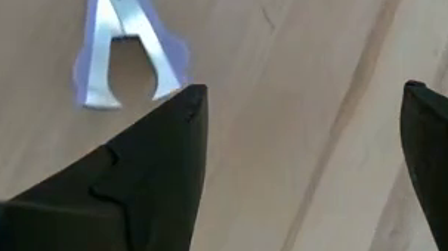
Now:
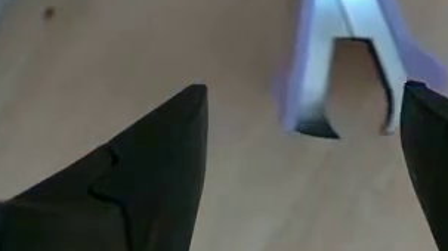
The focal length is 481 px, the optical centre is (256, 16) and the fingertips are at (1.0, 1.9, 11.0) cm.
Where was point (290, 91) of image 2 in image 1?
[79, 77]
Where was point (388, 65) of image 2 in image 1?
[152, 53]
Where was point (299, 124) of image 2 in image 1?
[87, 99]
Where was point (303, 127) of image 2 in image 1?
[90, 100]
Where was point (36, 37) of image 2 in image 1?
out of view
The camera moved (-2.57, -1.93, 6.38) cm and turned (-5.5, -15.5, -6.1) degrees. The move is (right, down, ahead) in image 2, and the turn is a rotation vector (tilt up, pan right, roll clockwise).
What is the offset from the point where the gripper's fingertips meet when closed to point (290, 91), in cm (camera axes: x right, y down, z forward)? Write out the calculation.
Match in image 1: (79, 77)
Lens distortion: small
Without the rotation = (79, 77) rotated by (5.5, 15.5, 6.1) degrees = (214, 17)
Parallax in x = 214 − 290 = -76 px
Pixels from centre = 214 − 256 = -42 px
Depth = (focal length × move right − pixels from centre × move ahead) / parallax = (481 × (-2.57) − (-42) × 6.38) / (-76) = (-1236.17 − (-267.96)) / (-76) = -968.21 / (-76) = 12.7 cm
Right of the camera = (x − centre x) × depth / focal length = (290 − 256) × 12.7 / 481 = 0.9 cm
Down from the camera = (y − centre y) × depth / focal length = (91 − 16) × 12.7 / 481 = 2.0 cm
From the fingertips = (right, down, depth) − fingertips = (0.9, 2.0, 12.7) − (1.0, 1.9, 11.0) = (-0.1, 0.1, 1.7) cm
Is that point where the fingertips would close? no
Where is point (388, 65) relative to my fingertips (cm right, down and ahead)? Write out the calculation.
Match in image 1: (152, 53)
Lens distortion: small
Without the rotation = (152, 53) rotated by (5.5, 15.5, 6.1) degrees = (283, 2)
Parallax in x = 283 − 388 = -105 px
Pixels from centre = 283 − 256 = 27 px
Depth = (focal length × move right − pixels from centre × move ahead) / parallax = (481 × (-2.57) − 27 × 6.38) / (-105) = (-1236.17 − 172.26) / (-105) = -1408.43 / (-105) = 13.4 cm
Right of the camera = (x − centre x) × depth / focal length = (388 − 256) × 13.4 / 481 = 3.7 cm
Down from the camera = (y − centre y) × depth / focal length = (65 − 16) × 13.4 / 481 = 1.4 cm
From the fingertips = (right, down, depth) − fingertips = (3.7, 1.4, 13.4) − (1.0, 1.9, 11.0) = (2.7, -0.5, 2.4) cm
Is that point where the fingertips would close? no
